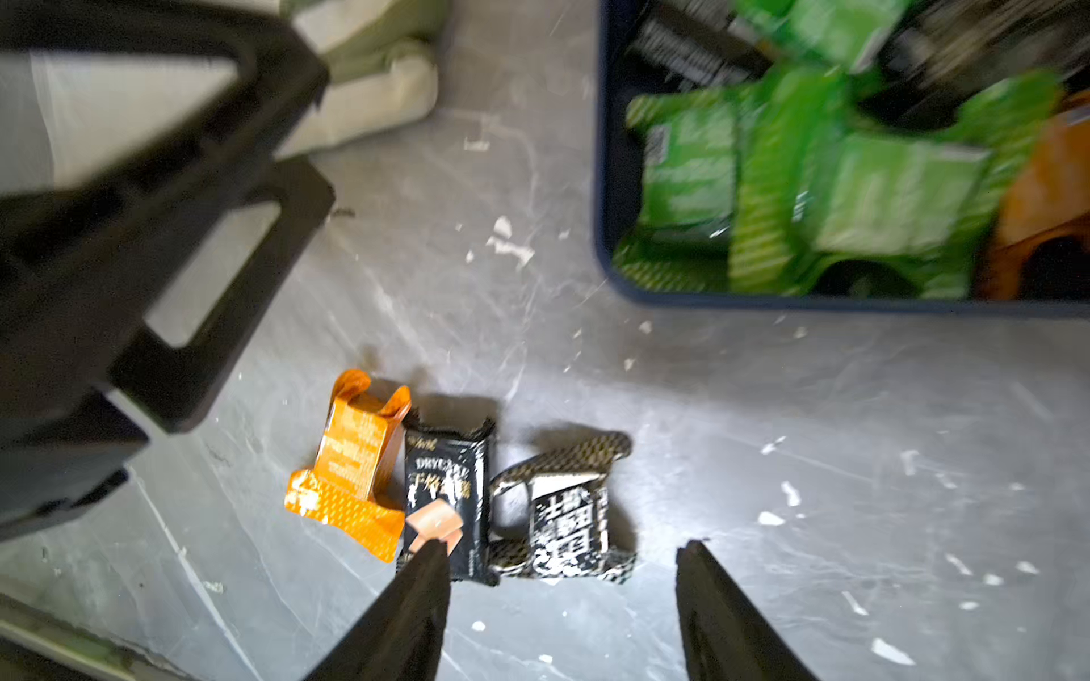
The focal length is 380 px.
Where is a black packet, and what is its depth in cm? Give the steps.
Pixel: (448, 457)
Endpoints: (406, 495), (489, 498)
Apparent size = √((489 - 406)² + (498 - 495)²) = 83 px
Real size ≈ 4.2 cm
Distance = focal length × real size / apparent size = 380 × 4.2 / 83 = 19.2 cm
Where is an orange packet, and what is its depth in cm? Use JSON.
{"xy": [331, 490], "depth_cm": 19.8}
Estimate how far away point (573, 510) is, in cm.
16.2
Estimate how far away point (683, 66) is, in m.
0.151
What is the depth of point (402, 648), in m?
0.070
